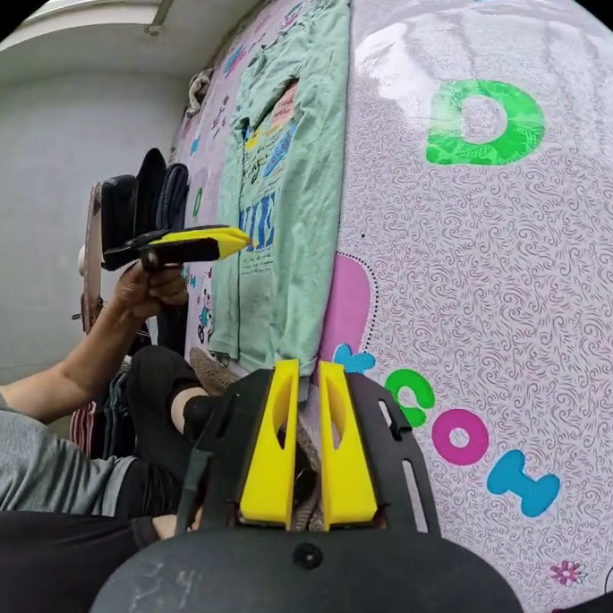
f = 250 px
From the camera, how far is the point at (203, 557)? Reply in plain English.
The camera depth at the point at (203, 557) is 32 mm.
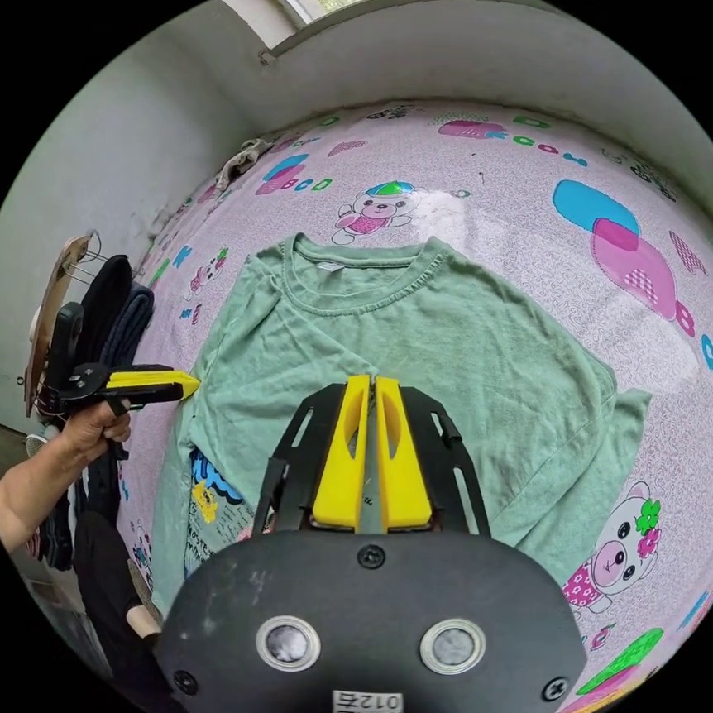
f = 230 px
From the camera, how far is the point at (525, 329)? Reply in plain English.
The camera depth at the point at (525, 329) is 260 mm.
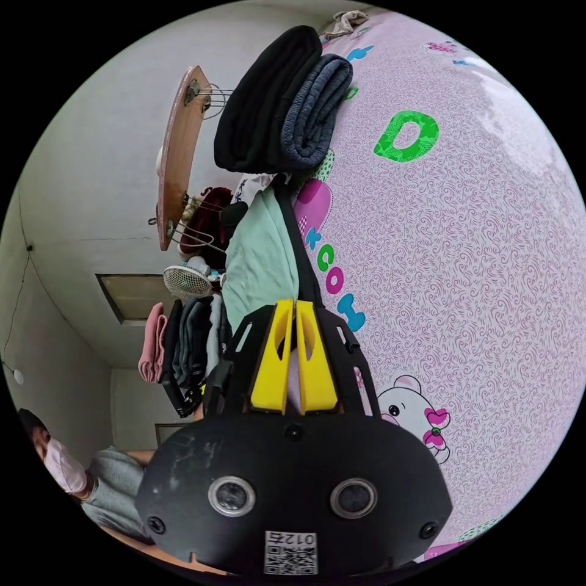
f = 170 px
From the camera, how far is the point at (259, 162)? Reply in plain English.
The camera depth at the point at (259, 162) is 515 mm.
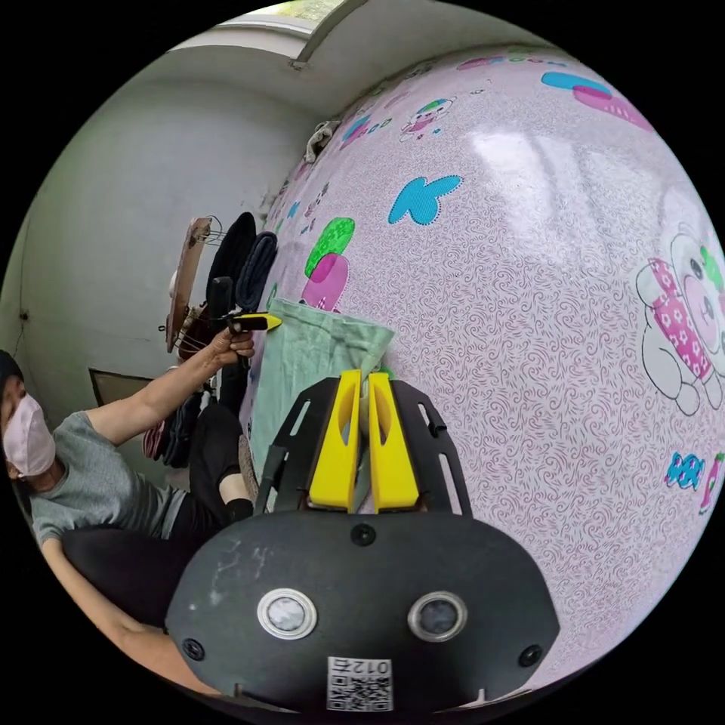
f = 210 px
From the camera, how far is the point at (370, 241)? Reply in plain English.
The camera depth at the point at (370, 241) is 382 mm.
